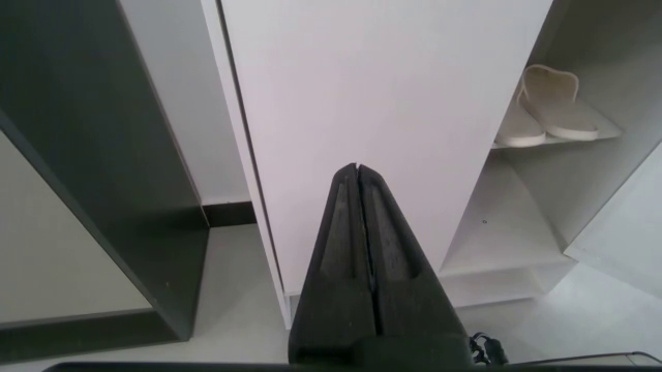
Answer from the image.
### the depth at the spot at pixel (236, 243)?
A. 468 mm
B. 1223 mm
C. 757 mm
C

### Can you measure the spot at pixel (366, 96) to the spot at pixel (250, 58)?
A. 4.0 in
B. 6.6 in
A

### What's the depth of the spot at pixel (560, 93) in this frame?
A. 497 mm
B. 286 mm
A

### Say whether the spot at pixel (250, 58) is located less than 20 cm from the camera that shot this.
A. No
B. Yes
A

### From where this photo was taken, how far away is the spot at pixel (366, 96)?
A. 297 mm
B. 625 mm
A

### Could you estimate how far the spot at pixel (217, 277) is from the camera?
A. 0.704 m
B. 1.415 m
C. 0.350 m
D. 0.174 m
A

